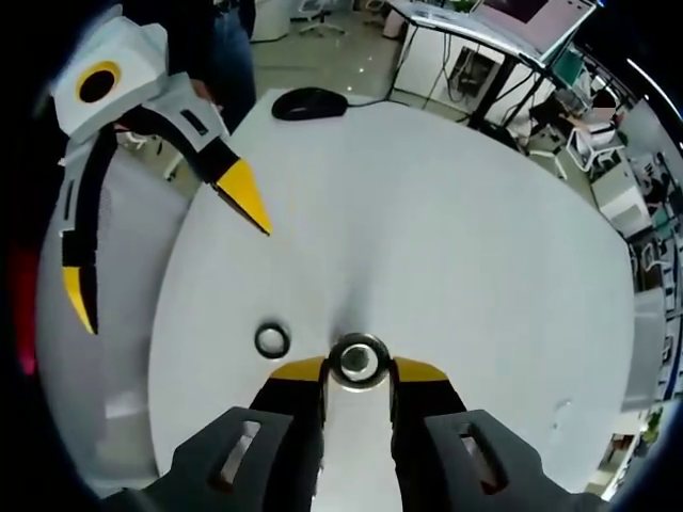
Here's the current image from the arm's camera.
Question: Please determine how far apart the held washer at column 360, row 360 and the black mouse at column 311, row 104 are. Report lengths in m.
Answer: 0.313

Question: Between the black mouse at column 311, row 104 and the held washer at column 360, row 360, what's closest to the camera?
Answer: held washer

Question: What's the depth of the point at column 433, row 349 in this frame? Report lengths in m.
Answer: 0.203

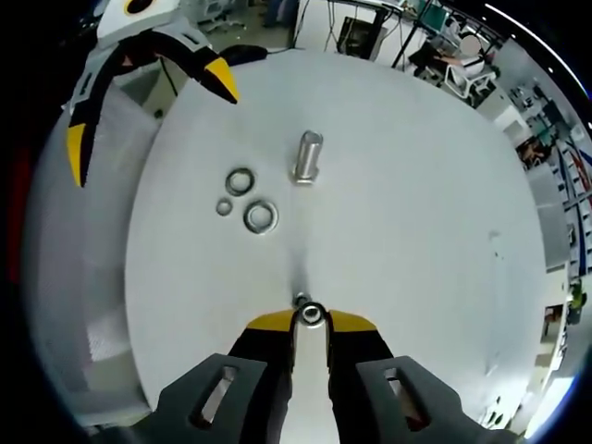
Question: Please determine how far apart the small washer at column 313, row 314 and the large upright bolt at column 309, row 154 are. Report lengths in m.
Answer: 0.131

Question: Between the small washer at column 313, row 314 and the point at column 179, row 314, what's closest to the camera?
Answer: small washer at column 313, row 314

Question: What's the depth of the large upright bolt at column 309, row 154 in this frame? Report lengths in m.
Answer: 0.167

